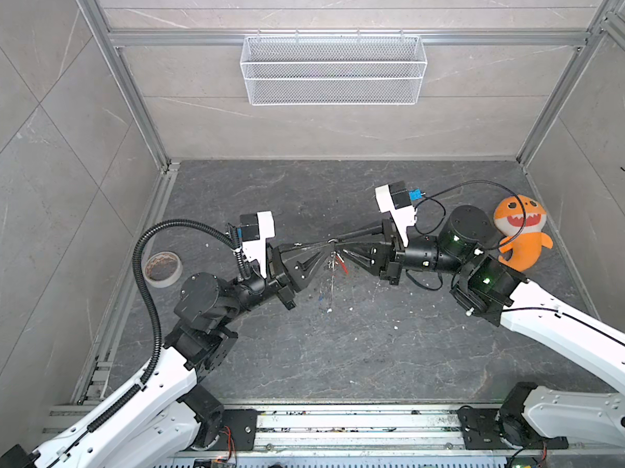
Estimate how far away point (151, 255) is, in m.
0.999
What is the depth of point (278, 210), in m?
1.100
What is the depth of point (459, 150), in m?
1.242
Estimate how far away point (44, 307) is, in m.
0.753
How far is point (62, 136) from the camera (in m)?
0.797
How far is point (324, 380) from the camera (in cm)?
81.6
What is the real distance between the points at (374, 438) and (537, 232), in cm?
63.4
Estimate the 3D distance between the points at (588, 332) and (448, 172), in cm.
77.3
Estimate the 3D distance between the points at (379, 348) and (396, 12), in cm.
78.5
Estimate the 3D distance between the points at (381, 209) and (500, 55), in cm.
69.3
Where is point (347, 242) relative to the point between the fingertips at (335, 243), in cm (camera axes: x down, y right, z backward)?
-0.4, 1.8, 1.8
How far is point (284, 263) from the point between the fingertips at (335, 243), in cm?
9.0
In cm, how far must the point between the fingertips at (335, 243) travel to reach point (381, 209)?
9.9
